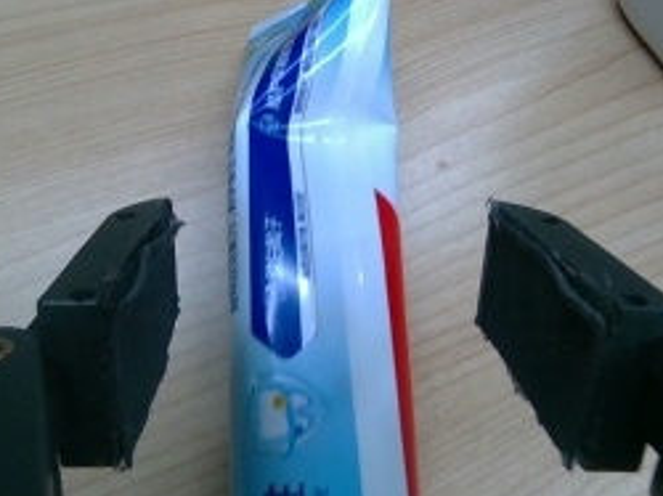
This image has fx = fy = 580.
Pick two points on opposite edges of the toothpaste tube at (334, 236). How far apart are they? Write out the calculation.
True span ≈ 4.2 cm
Endpoints: (230, 239), (400, 235)
Apparent span = √((400 - 230)² + (239 - 235)²) = 170 px
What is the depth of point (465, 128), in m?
0.186
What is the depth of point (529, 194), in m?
0.176
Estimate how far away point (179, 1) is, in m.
0.204
